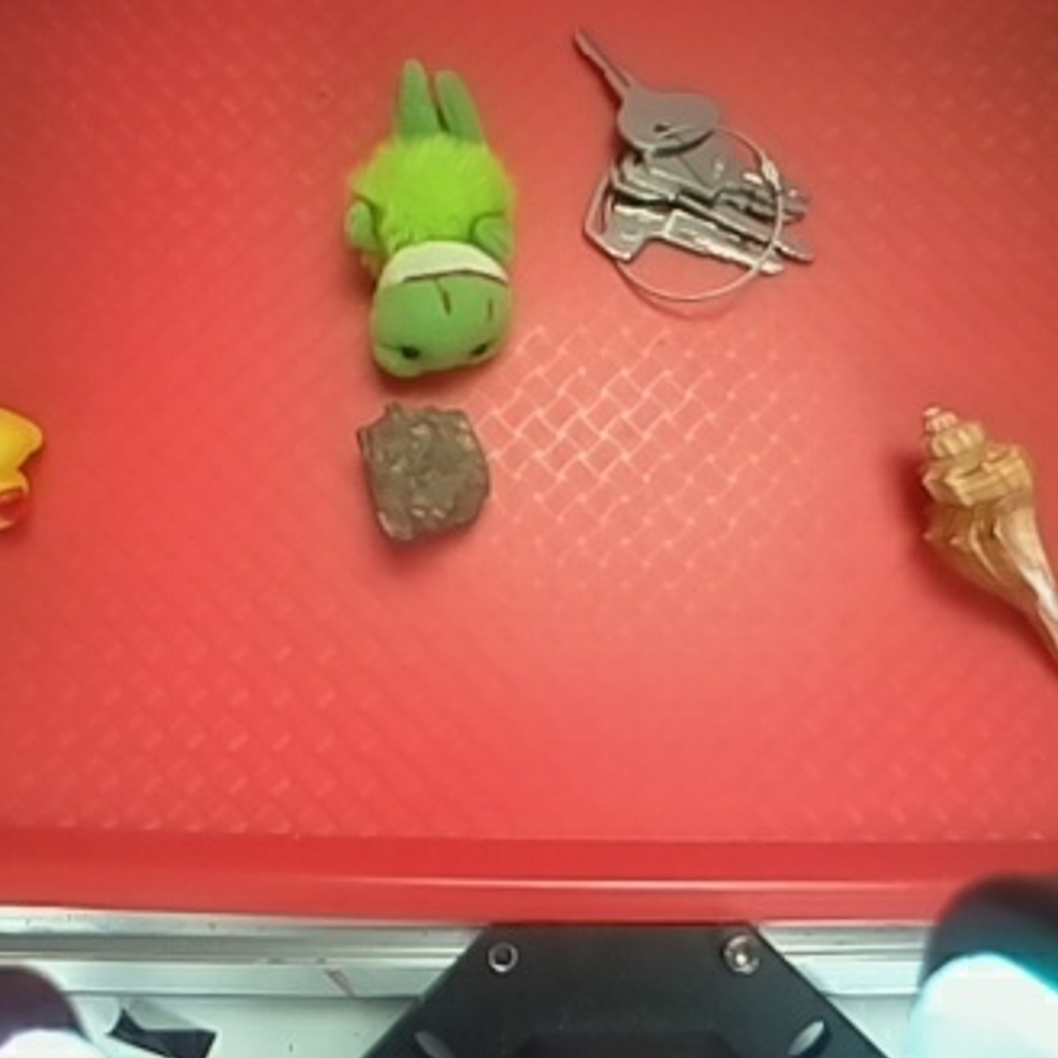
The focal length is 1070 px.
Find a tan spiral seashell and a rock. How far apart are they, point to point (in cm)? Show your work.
Tan spiral seashell: at (998, 538), depth: about 26.9 cm
Rock: at (426, 464), depth: about 26.1 cm
Difference in the image plane: about 14.6 cm
Depth difference = 26.9 - 26.1 = 0.8 cm
Distance = sqrt(difference in the image plane^2 + depth difference^2) = sqrt(14.6^2 + 0.8^2) = 14.6 cm
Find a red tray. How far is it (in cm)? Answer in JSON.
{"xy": [522, 789], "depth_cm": 28.3}
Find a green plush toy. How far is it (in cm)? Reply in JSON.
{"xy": [429, 258], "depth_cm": 25.9}
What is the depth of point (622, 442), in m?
0.289
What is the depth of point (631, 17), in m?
0.298
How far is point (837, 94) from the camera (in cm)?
29.8
